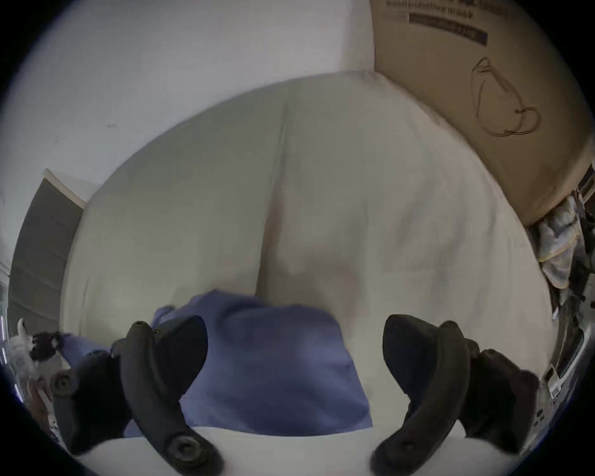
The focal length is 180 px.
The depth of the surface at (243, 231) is 7.0 in.
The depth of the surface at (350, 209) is 6.5 in.
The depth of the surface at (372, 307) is 4.9 in.
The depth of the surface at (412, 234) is 5.6 in.
